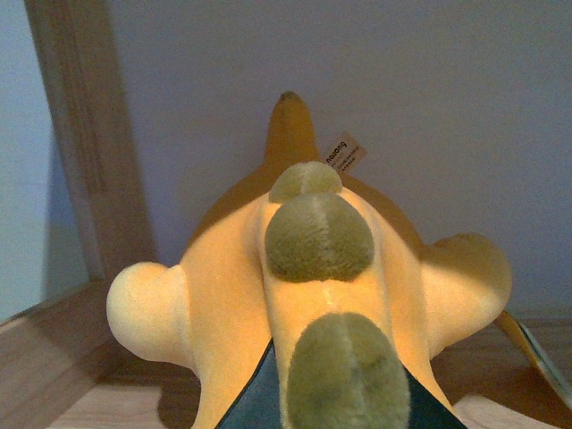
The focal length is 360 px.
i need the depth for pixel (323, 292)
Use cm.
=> about 7.0 centimetres
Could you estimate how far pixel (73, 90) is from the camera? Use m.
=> about 0.264 metres
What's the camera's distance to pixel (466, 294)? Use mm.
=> about 149 millimetres
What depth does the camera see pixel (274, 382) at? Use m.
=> about 0.064 metres
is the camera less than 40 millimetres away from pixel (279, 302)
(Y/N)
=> N
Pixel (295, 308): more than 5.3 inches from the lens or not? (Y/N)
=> N
